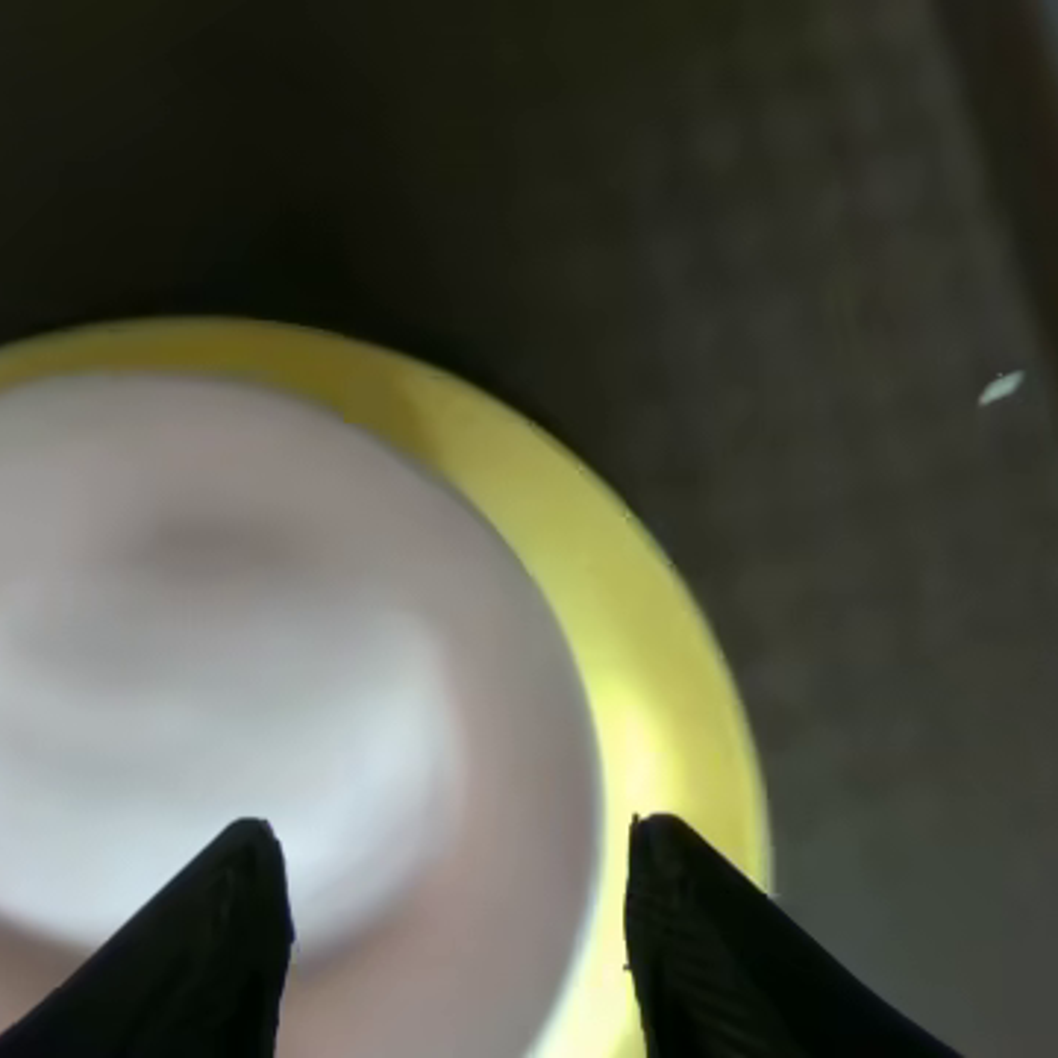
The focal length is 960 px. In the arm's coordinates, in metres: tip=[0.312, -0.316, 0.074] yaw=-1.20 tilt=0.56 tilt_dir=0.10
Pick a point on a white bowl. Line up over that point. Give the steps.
White bowl: pixel (145, 739)
Where the gripper would land: (364, 752)
Error right in the image ≈ -0.038 m
Error up in the image ≈ 0.003 m
Image right, in the arm's axes = (cos(yaw), sin(yaw)) = (cos(-1.20), sin(-1.20)) = (0.362, -0.932)
Image up, in the arm's axes = (-sin(yaw), cos(yaw)) = (0.932, 0.362)
Move = error right · image right + error up · image up = -0.038 · (0.362, -0.932) + 0.003 · (0.932, 0.362) = (-0.011, 0.037) m
Goal = tip + move = (0.312, -0.316) + (-0.011, 0.037) = (0.301, -0.279) m
Distance to move = √((-0.011)² + 0.037²) = 0.039 m
Already lined up (within 0.02 m)? 0.039 ≥ 0.02, so no
